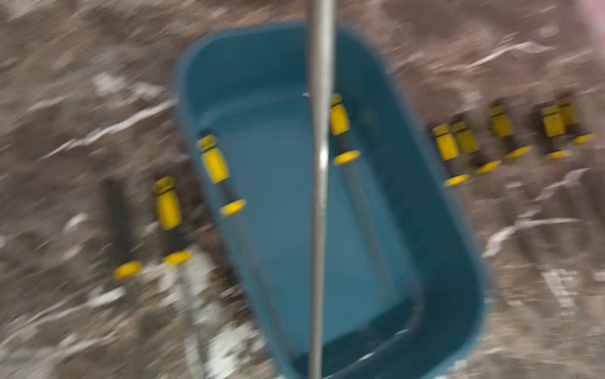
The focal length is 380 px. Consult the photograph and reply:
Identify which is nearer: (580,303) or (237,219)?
(237,219)

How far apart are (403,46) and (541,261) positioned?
9.96 inches

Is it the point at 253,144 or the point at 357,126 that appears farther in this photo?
the point at 357,126

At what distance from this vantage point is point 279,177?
1.002ft

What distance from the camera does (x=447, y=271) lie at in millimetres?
287

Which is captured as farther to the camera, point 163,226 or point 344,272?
point 344,272

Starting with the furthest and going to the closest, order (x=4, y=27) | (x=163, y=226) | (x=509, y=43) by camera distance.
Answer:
(x=509, y=43), (x=4, y=27), (x=163, y=226)

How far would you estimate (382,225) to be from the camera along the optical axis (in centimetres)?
32.0

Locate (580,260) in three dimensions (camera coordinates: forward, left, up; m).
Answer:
(0.392, -0.299, -0.072)

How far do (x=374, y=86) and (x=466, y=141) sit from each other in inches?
5.55

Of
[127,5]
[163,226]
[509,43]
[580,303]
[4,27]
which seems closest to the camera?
[163,226]

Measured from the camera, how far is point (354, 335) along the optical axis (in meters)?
0.28

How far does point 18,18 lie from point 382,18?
32.1 centimetres

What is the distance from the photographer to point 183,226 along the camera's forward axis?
0.27 metres

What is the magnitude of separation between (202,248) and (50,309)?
97 millimetres

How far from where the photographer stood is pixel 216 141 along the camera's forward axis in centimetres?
29.7

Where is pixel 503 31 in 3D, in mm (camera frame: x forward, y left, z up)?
(488, -251, 181)

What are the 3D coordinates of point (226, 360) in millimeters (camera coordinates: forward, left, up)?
(246, 51, -109)

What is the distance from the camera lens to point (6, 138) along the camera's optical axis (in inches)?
10.10

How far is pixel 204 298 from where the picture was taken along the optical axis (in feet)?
0.84

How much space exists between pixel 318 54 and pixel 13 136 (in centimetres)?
27.2

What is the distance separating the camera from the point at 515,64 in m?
0.47

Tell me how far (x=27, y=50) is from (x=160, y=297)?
190 millimetres
